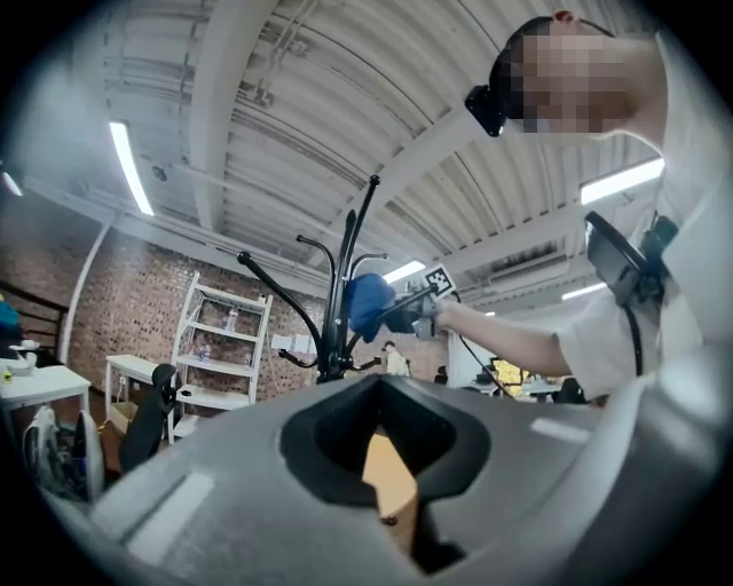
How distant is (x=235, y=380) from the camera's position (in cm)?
170.6

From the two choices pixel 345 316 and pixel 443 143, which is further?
pixel 443 143

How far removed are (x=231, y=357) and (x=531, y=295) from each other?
19.163 ft

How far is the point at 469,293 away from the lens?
3078 mm

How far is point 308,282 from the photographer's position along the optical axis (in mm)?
2767

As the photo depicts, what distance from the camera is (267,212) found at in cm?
181.5

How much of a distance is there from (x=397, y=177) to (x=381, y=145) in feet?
1.014

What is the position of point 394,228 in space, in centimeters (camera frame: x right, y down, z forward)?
(26.8, -74.9, 200.6)

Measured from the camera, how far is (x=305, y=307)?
8.706 ft

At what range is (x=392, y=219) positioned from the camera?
1.867 m

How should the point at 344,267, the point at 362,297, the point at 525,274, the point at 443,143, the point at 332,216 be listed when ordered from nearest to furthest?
the point at 362,297 < the point at 344,267 < the point at 443,143 < the point at 332,216 < the point at 525,274

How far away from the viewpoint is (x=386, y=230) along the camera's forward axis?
204.6 cm

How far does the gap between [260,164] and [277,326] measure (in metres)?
2.033

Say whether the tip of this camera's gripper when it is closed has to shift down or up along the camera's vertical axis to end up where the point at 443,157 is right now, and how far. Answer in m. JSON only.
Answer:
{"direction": "up", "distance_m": 0.946}

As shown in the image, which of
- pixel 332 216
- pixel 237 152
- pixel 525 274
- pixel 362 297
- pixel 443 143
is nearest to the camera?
pixel 362 297

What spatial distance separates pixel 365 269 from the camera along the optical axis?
2983mm

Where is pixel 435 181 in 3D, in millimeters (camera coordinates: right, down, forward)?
(578, -996, 1374)

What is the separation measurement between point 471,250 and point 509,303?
2.839 metres

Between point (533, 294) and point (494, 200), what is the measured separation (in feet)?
10.798

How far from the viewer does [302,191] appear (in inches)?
61.68

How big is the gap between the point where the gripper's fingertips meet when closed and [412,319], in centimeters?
23.9

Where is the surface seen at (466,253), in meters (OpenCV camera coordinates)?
(1.282, -0.502, 2.157)

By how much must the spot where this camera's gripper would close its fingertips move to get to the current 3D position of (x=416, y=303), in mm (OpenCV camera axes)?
(76, -27, 215)

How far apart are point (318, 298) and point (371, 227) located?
152.4 cm

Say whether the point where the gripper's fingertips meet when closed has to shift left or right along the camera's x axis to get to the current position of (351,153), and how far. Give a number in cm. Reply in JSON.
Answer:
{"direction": "left", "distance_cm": 18.3}

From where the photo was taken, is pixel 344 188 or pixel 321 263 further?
pixel 321 263

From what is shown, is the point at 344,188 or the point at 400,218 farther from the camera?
the point at 400,218
